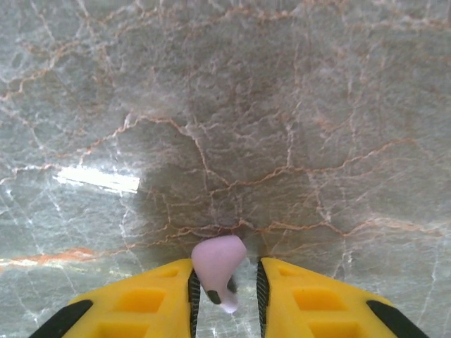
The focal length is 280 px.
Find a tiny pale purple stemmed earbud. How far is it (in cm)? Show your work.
Pixel: (216, 257)
Edges: (211, 300), (221, 236)
Size in pixels = √((221 - 211)² + (300 - 236)²) = 65 px
True size ≈ 2.1 cm
Distance from the camera = focal length · true size / size in pixels = 280 · 2.1 / 65 = 9.0 cm
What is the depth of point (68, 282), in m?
0.10
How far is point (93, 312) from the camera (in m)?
0.06
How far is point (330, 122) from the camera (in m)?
0.07
